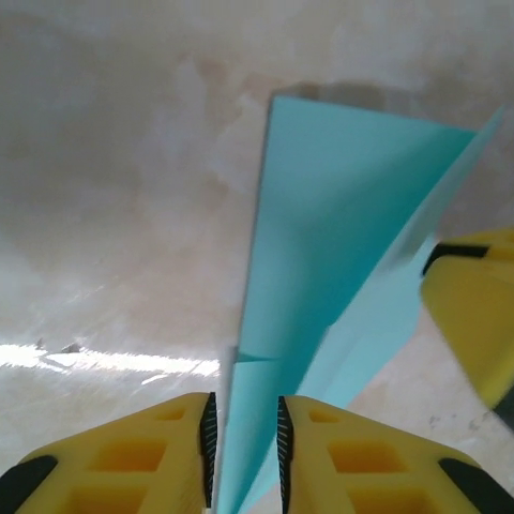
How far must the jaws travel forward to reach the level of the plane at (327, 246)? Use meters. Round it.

0.09

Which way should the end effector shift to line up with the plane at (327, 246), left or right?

right

